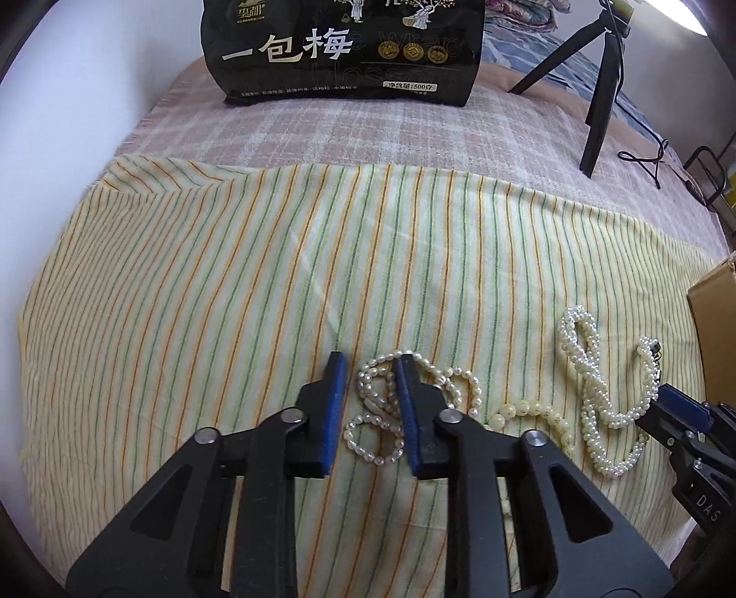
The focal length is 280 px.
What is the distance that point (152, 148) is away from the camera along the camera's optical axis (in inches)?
7.11

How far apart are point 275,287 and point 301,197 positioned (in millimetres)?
54

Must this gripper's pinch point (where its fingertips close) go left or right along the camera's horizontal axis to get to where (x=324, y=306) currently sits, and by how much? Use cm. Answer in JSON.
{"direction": "left", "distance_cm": 2.0}

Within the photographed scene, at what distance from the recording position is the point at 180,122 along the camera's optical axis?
19.6 cm

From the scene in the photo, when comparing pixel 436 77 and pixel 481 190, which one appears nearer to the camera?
pixel 481 190

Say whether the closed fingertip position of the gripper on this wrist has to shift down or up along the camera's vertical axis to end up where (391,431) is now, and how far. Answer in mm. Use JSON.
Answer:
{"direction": "down", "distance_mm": 22}

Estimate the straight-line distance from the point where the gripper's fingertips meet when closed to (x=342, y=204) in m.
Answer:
0.084

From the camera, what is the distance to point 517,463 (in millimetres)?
61

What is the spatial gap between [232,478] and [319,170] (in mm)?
155

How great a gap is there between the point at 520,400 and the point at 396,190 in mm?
127

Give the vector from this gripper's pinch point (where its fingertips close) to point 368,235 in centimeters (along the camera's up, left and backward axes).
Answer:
(6.2, 0.0, -0.9)

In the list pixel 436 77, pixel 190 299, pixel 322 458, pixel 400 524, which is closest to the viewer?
pixel 322 458

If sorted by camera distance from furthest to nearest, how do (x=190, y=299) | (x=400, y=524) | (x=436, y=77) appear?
(x=436, y=77) > (x=190, y=299) > (x=400, y=524)

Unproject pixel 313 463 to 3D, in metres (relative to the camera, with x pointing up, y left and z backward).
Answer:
(-0.046, 0.015, -0.064)

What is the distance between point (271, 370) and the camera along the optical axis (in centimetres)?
11.2

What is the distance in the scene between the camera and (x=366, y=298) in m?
0.127

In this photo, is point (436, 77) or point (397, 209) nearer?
point (397, 209)

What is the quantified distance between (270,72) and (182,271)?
180 mm

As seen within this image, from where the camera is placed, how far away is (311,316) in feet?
0.403

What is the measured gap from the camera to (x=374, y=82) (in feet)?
0.619

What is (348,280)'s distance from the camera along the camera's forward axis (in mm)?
130

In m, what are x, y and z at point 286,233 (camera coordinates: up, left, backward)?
(0.029, 0.042, -0.138)

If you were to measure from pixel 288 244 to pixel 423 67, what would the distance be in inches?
7.22

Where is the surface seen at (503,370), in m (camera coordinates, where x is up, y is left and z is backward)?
(-0.036, -0.061, -0.116)

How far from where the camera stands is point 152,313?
117mm

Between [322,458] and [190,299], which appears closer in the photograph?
[322,458]

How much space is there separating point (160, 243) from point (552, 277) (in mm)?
228
